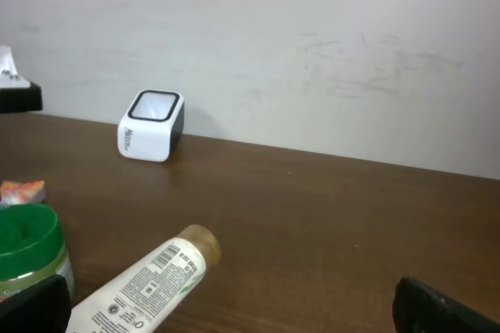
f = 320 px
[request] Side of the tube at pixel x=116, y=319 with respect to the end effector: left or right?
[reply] left
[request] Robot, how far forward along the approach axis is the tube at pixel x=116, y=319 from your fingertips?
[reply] about 9.9 cm
